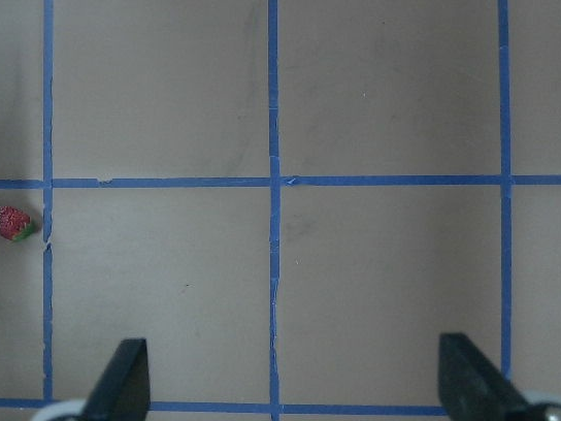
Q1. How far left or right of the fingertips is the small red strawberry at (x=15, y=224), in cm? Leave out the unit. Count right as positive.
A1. -25.9

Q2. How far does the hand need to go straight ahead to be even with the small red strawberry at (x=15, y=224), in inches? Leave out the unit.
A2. 12.8

